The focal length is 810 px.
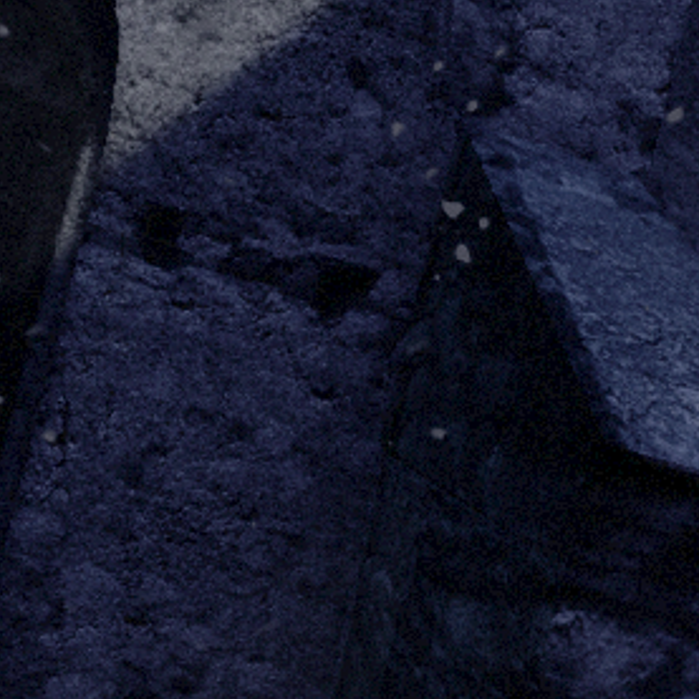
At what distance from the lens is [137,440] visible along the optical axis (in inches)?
104

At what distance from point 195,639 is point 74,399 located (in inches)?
36.0

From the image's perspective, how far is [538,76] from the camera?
121 inches

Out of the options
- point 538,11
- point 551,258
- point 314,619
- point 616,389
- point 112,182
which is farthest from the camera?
point 538,11

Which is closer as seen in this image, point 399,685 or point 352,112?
point 399,685

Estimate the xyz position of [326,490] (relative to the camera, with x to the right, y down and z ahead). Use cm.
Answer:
(-9, 49, 283)

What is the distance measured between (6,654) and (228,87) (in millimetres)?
2052

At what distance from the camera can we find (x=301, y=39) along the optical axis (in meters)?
2.82

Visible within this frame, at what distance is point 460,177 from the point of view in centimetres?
283

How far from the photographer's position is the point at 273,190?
9.14ft

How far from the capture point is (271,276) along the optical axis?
2.78 m

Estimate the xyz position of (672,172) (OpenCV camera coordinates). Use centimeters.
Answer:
(130, -73, 364)

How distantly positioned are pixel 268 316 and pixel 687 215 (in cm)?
193

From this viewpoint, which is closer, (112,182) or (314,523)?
(112,182)

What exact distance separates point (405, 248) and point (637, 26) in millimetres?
1209

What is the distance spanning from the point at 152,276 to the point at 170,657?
1294mm

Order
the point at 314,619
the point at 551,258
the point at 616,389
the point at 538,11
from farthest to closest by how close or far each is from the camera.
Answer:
the point at 538,11 → the point at 314,619 → the point at 551,258 → the point at 616,389

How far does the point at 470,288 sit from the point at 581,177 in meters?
0.72

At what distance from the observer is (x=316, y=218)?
9.28 feet

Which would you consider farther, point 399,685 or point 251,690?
point 251,690

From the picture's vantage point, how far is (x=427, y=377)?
8.64ft

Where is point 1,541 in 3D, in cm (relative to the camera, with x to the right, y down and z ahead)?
(-130, 72, 283)

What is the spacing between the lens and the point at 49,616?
8.37 ft
